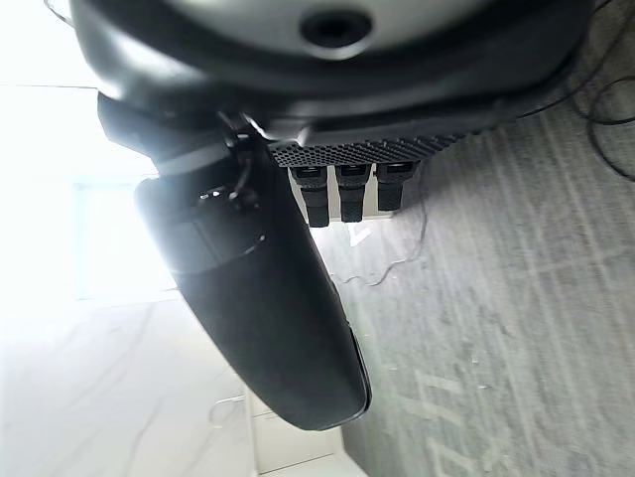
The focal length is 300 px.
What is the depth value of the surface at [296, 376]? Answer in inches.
Approximately 3.1 inches
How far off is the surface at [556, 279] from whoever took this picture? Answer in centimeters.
Approximately 70.3 centimeters
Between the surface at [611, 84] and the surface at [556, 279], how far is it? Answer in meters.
Approximately 0.409 meters
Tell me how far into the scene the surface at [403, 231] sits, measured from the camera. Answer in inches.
Approximately 52.0 inches
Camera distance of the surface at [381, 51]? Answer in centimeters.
Approximately 4.4 centimeters
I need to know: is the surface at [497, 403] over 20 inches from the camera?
Yes
